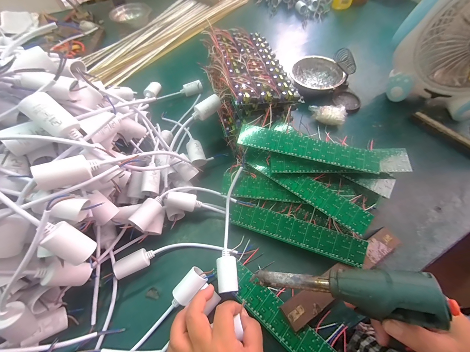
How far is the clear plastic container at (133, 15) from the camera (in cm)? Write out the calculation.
Edge pixels: (109, 13), (150, 13)
Physical size ≈ 13.8 cm
Size in pixels = 150 − 109 = 41 px
Focal length ≈ 200 px
Distance from the camera = focal length × physical size ÷ size in pixels = 200 × 13.8 ÷ 41 = 67.3 cm
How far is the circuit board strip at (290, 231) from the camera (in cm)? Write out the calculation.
Edge pixels: (230, 211), (365, 255)
Physical size ≈ 21.5 cm
Size in pixels = √((365 − 230)² + (255 − 211)²) = 142 px
Distance from the camera = focal length × physical size ÷ size in pixels = 200 × 21.5 ÷ 142 = 30.3 cm
